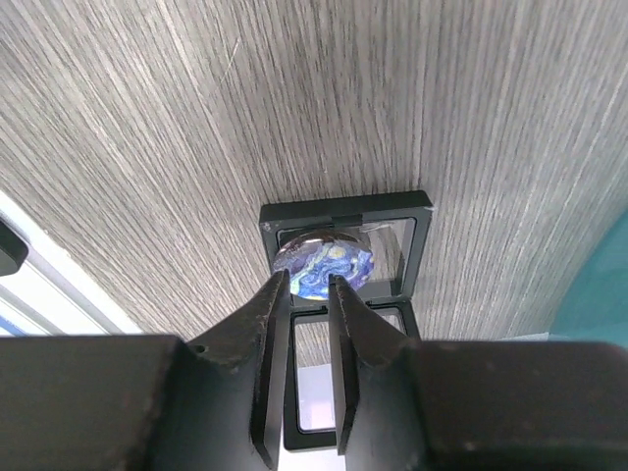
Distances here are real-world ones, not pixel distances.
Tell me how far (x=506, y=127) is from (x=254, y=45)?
93 millimetres

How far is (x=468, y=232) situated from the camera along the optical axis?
7.10 inches

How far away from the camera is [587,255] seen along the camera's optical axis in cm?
20.2

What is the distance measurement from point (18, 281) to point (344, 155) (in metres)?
0.163

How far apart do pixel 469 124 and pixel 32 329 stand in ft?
0.793

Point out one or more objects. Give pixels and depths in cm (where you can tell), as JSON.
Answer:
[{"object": "open black square case", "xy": [344, 221], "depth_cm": 15.3}, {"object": "brooch", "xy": [324, 268]}]

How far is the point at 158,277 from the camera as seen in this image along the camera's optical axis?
186 millimetres

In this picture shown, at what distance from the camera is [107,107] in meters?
0.121

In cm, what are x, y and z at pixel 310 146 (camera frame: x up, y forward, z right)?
(3.2, 13.9, -0.2)

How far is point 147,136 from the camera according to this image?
0.428ft

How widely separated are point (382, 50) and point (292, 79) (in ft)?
0.094

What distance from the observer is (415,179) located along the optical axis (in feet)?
0.505

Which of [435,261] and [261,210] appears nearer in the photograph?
[261,210]

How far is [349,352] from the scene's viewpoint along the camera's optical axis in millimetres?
76

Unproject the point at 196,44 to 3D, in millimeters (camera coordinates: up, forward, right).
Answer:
(55, 110, -34)

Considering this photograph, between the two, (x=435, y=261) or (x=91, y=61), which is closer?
(x=91, y=61)

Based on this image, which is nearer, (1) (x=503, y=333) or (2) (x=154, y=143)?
(2) (x=154, y=143)

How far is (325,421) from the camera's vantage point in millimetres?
171
